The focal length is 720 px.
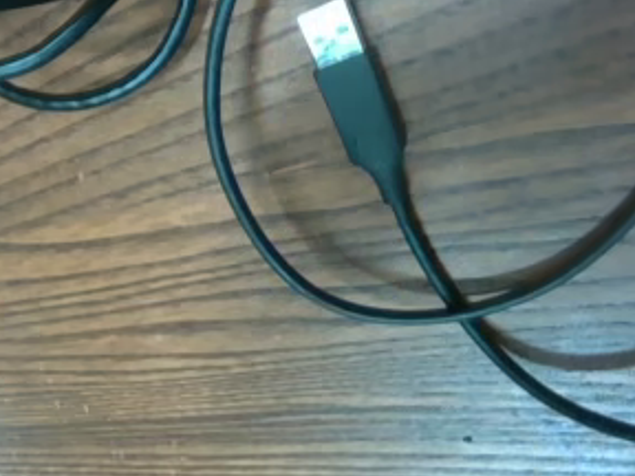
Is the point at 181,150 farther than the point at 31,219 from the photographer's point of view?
No

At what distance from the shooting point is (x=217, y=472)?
0.24m

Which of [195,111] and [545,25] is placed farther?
[195,111]

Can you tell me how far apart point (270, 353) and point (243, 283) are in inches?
0.92

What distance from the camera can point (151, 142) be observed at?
0.20 meters

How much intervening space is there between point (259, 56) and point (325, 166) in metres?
0.03

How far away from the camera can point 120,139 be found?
20.2 cm

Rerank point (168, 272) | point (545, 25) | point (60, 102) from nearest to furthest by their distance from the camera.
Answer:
point (545, 25)
point (60, 102)
point (168, 272)

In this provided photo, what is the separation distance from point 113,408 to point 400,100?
0.478ft

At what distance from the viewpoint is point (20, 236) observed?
22.7 centimetres

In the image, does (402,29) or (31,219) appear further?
(31,219)

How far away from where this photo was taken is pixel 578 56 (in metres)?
0.16

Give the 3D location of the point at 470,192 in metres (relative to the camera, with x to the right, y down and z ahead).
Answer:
(0.036, -0.011, 0.177)

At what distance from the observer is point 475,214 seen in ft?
0.59

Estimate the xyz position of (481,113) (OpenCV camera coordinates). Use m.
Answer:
(0.037, -0.028, 0.170)

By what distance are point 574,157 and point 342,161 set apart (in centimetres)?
5.4

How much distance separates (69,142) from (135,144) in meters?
0.02

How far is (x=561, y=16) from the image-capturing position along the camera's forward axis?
15.8cm

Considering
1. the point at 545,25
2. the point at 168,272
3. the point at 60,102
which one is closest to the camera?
the point at 545,25

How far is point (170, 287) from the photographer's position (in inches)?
8.47

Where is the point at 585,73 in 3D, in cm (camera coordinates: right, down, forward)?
(5.7, -3.5, 16.1)

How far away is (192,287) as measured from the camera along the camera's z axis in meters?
0.21

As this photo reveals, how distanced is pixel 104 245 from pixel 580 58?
0.14 meters
